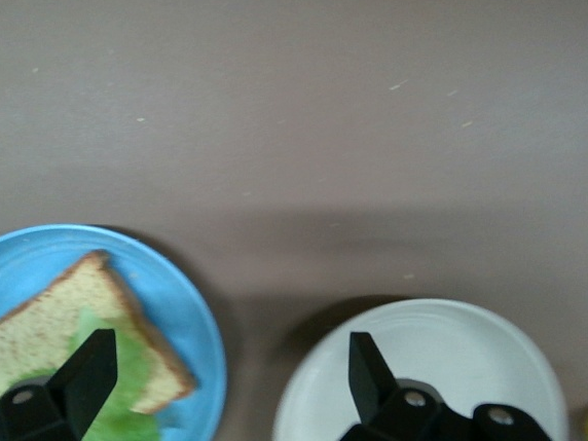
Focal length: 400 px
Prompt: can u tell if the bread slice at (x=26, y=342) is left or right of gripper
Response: Aligning the TCP with the bread slice at (x=26, y=342) requires a shift to the left.

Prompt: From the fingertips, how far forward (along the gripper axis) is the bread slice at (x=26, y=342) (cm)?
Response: Along the tool axis, the bread slice at (x=26, y=342) sits beyond the tool tip by 8.6 centimeters.

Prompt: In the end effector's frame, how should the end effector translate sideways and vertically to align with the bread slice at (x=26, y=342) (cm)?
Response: Aligning the claw with the bread slice at (x=26, y=342) in the gripper frame takes 14.0 centimeters to the left and 4.5 centimeters down.

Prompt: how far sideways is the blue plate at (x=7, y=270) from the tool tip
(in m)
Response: For the fingers to line up with the blue plate at (x=7, y=270), the hand should shift 0.158 meters to the left.

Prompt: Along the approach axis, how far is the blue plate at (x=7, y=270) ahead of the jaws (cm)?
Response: The fingertips would come level with the blue plate at (x=7, y=270) after a forward move of 10.0 centimeters.

